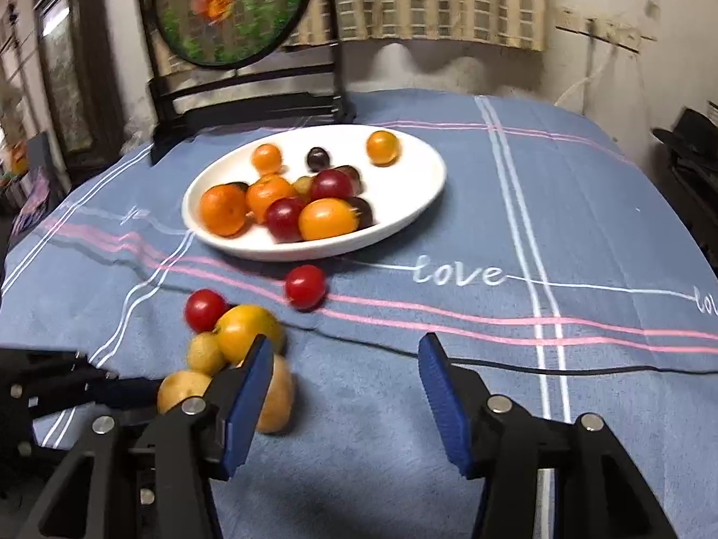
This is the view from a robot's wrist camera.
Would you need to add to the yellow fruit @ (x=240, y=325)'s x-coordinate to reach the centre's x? yes
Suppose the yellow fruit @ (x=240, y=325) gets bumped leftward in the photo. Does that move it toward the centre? no
